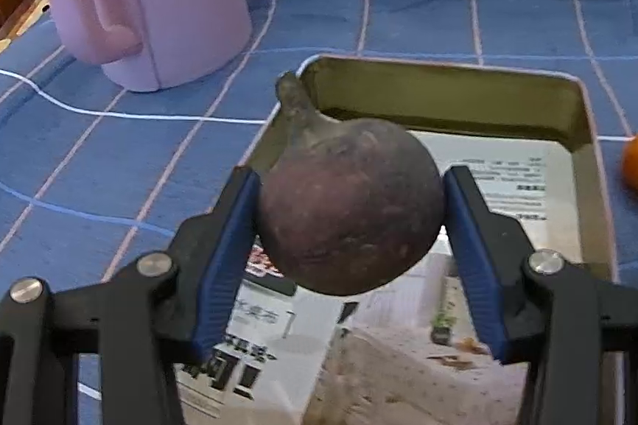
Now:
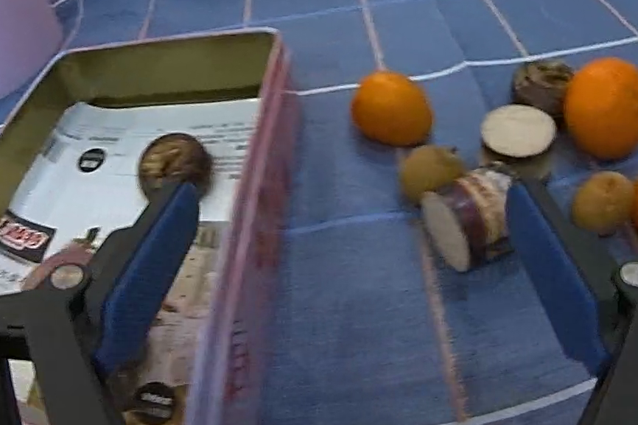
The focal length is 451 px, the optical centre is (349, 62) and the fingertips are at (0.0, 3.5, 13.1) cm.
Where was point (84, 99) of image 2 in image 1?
[319, 108]
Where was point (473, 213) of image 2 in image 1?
out of view
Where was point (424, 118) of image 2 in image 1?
out of view
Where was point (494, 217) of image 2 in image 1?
out of view
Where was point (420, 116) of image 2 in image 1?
out of view
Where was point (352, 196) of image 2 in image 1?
[629, 243]
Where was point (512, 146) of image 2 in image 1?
out of view
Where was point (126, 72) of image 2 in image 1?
[377, 88]
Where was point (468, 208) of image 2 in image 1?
out of view
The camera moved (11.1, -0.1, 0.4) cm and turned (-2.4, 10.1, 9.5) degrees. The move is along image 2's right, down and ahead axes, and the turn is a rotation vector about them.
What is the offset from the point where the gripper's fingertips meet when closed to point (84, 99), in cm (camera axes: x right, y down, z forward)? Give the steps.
Match in image 1: (319, 108)
Lens distortion: too large to triangulate
Depth: about 25.5 cm
Right of the camera: about -17.2 cm
Down from the camera: about 2.4 cm
From the fingertips = (right, down, depth) - fingertips = (-17.2, 2.4, 25.5) - (0.0, 3.5, 13.1) = (-17.2, -1.1, 12.4) cm
Between the fingers? no
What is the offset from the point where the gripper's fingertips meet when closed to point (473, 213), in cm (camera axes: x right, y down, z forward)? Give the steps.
Match in image 1: out of view, so can't triangulate
Depth: about 14.3 cm
Right of the camera: about 4.2 cm
Down from the camera: about 5.1 cm
From the fingertips = (right, down, depth) - fingertips = (4.2, 5.1, 14.3) - (0.0, 3.5, 13.1) = (4.2, 1.6, 1.2) cm
Between the fingers? no
